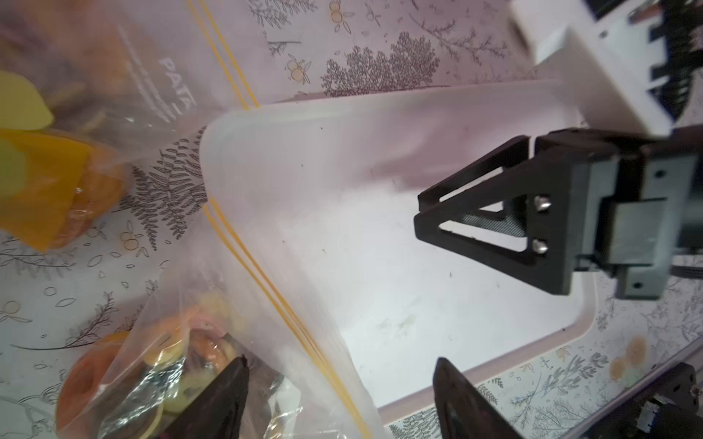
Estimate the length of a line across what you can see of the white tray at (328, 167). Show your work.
Actual size ~ 28.0 cm
Opposite edges: (385, 93), (416, 410)
Apparent size = sqrt((416 - 385)**2 + (410 - 93)**2) = 319 px
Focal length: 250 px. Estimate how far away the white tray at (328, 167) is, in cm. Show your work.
Depth = focal length * actual size / apparent size = 250 * 28.0 / 319 = 21.9 cm
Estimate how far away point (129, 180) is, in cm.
17.4
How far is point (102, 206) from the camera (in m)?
0.158
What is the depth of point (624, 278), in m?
0.107
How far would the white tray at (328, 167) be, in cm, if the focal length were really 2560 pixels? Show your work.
Depth = focal length * actual size / apparent size = 2560 * 28.0 / 319 = 224.7 cm
